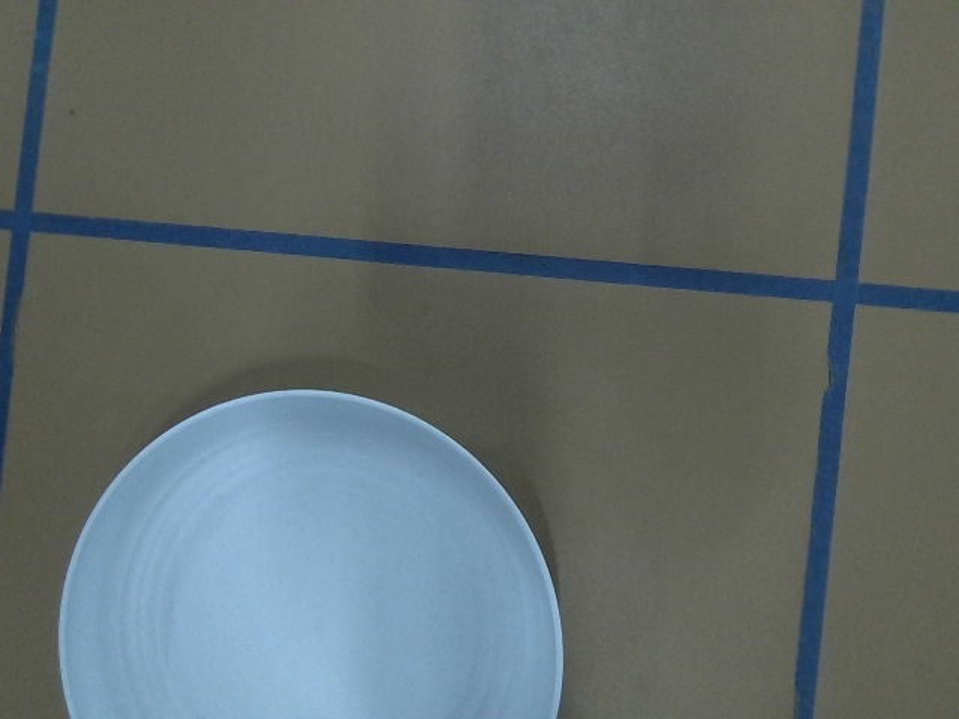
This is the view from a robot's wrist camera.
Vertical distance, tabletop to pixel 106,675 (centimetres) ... 1.9
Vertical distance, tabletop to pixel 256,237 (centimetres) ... 0.0
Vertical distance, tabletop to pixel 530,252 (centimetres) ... 0.0
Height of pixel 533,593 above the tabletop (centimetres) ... 1.9
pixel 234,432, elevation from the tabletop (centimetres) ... 1.7
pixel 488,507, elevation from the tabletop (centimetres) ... 1.8
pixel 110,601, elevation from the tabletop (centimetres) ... 1.8
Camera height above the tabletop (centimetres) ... 33.4
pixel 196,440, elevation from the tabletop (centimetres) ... 2.0
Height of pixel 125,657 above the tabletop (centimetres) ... 1.5
